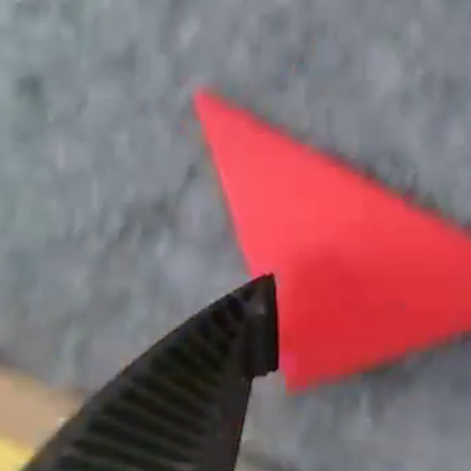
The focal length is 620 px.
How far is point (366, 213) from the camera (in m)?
0.15
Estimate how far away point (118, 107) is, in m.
0.14
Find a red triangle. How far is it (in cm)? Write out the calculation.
Location: (380, 280)
Opposite edges: (283, 369), (381, 189)
Size in pixels = √((381 - 283)² + (369 - 189)²) = 205 px
Actual size ≈ 4.9 cm
Depth = focal length · actual size / size in pixels = 620 · 4.9 / 205 = 14.8 cm
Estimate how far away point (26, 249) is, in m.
0.14
